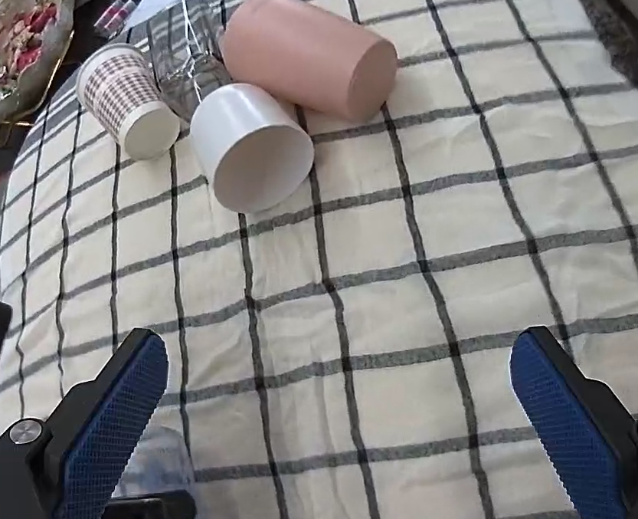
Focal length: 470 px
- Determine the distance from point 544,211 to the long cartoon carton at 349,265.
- no long cartoon carton in this image
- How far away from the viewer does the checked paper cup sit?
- about 0.325 m
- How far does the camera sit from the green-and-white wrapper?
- green-and-white wrapper not visible
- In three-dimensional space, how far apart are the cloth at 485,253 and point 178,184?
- about 0.229 m
